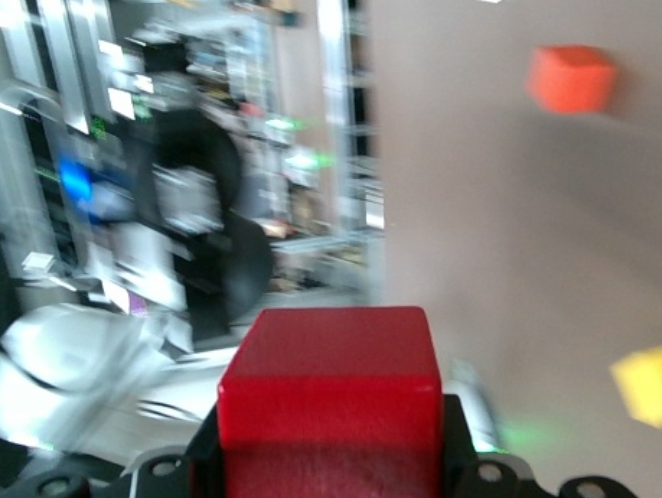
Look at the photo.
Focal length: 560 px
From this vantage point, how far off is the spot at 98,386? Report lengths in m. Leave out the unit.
0.408
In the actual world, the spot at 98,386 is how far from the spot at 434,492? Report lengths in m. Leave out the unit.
0.337
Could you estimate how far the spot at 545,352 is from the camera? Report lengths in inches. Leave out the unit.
28.1
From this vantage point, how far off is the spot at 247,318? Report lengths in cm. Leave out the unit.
28.6
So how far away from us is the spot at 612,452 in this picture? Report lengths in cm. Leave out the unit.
60.1
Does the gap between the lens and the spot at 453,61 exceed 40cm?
Yes.
